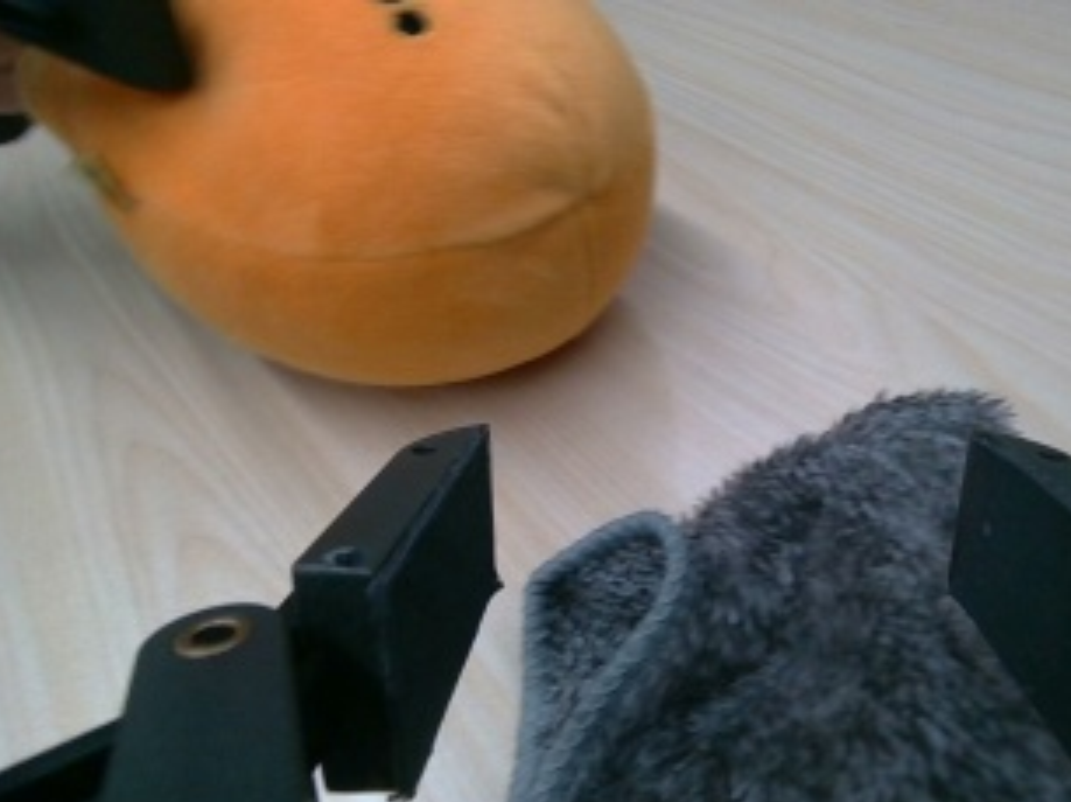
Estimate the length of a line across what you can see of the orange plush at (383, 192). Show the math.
Physical size ≈ 12.8 cm
Opposite edges: (99, 192), (649, 192)
Size in the image = 649 − 99 = 550 px
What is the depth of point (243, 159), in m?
0.160
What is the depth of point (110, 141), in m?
0.171
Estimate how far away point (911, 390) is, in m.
0.199
